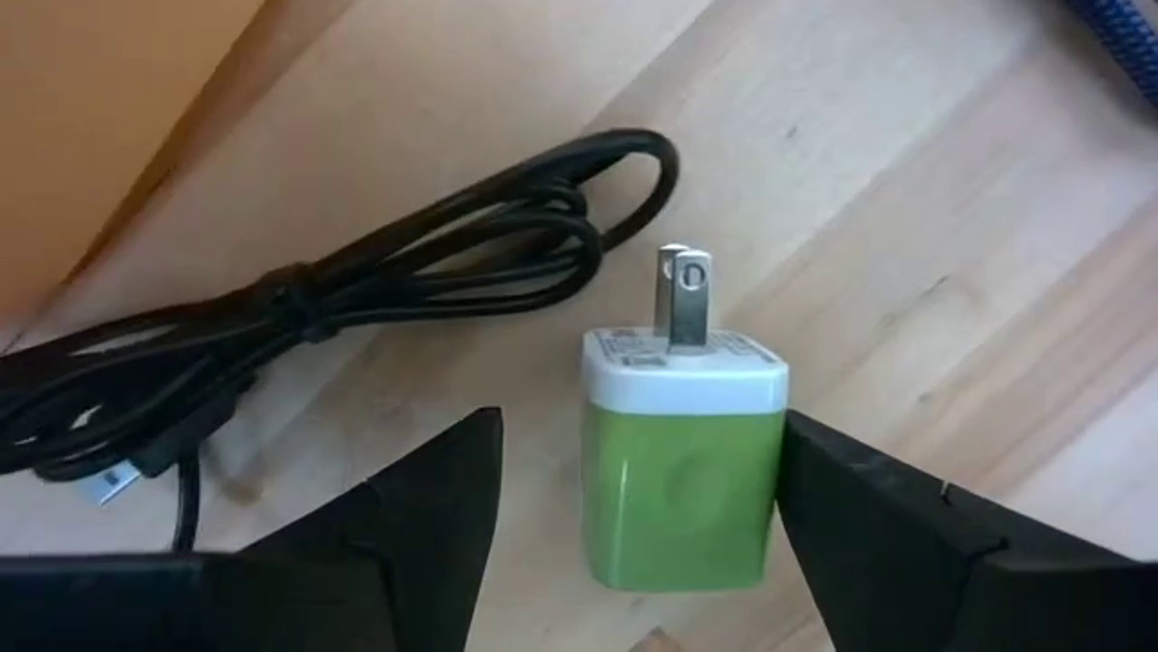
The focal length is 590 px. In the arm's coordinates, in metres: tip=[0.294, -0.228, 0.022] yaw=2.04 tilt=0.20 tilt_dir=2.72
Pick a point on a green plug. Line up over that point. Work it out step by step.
Green plug: at (683, 475)
Going straight down, the gripper lands at: (638, 434)
Error right in the picture ≈ 0.003 m
Error up in the picture ≈ 0.000 m
Picture right, in the arm's axes = (cos(yaw), sin(yaw)) = (cos(2.04), sin(2.04)) = (-0.452, 0.892)
Picture up, in the arm's axes = (-sin(yaw), cos(yaw)) = (-0.892, -0.452)
Move = error right · picture right + error up · picture up = 0.003 · (-0.452, 0.892) + 0.000 · (-0.892, -0.452) = (-0.001, 0.003) m
Goal = tip + move = (0.294, -0.228) + (-0.001, 0.003) = (0.293, -0.225) m
Length of the move = √((-0.001)² + 0.003²) = 0.003 m
Already lined up (within 0.02 m)? 0.003 < 0.02, so yes
